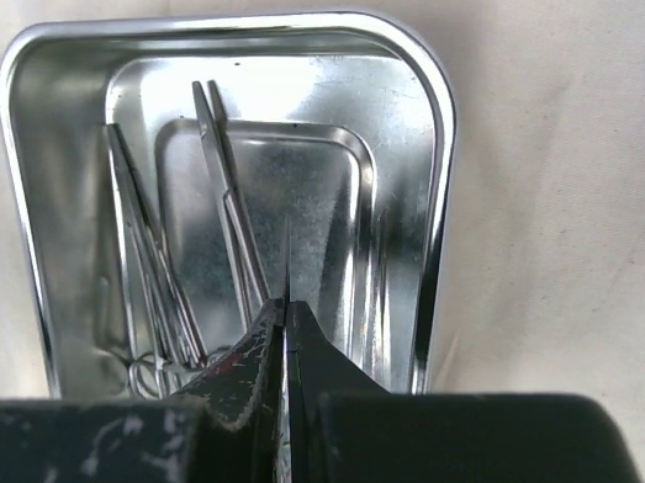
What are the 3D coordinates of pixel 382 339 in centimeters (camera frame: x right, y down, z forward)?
(2.3, 3.7, 18.5)

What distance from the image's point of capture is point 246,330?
0.21 metres

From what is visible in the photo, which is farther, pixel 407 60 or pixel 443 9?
pixel 443 9

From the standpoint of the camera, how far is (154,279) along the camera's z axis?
22.0 centimetres

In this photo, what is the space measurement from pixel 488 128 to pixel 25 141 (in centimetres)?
16.4

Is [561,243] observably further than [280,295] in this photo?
No

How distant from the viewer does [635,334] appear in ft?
0.49

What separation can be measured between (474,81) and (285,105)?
64 millimetres

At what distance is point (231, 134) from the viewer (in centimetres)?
18.5

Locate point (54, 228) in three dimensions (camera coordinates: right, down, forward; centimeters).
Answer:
(-11.1, -0.5, 19.4)

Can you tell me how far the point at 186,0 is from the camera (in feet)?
0.58

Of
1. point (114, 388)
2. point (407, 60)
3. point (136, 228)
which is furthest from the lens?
point (114, 388)

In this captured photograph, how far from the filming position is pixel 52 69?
0.17 metres

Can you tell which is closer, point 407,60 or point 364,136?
point 407,60

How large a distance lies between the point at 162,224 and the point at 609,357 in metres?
0.18

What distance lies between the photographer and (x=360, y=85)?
0.16 metres

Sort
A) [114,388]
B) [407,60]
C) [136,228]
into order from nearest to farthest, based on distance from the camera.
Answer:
[407,60] < [136,228] < [114,388]

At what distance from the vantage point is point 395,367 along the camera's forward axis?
0.19m

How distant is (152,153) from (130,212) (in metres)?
0.03

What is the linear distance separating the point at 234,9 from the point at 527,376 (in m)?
0.16

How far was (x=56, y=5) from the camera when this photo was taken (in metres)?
0.20

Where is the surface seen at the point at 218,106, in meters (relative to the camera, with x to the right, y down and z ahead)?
(-0.040, -0.052, 0.183)

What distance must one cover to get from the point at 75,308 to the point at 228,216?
0.281 ft
